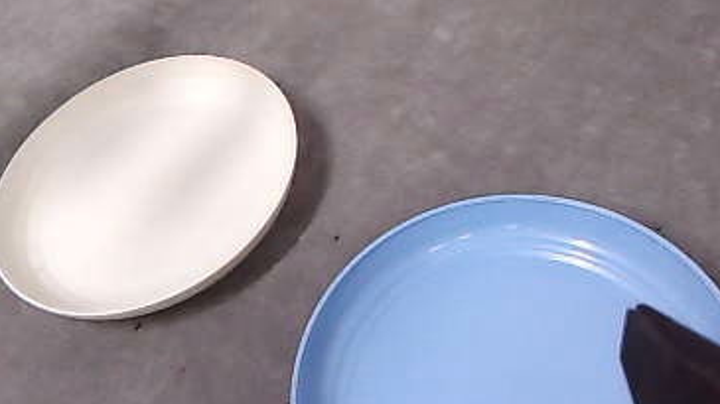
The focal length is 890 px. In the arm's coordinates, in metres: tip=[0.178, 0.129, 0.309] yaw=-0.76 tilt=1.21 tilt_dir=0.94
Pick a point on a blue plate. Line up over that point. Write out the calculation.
Blue plate: at (517, 393)
Spot straight below the gripper: below the picture
Offset right in the picture ≈ 0.014 m
Offset up in the picture ≈ 0.143 m
Picture right, in the arm's axes = (cos(yaw), sin(yaw)) = (cos(-0.76), sin(-0.76)) = (0.725, -0.689)
Picture up, in the arm's axes = (-sin(yaw), cos(yaw)) = (0.689, 0.725)
Move = offset right · picture right + offset up · picture up = 0.014 · (0.725, -0.689) + 0.143 · (0.689, 0.725) = (0.109, 0.094) m
Goal = tip + move = (0.178, 0.129) + (0.109, 0.094) = (0.287, 0.223) m
Length of the move = √(0.109² + 0.094²) = 0.144 m
Lined up to begin with (within 0.02 m)? 0.144 ≥ 0.02, so no
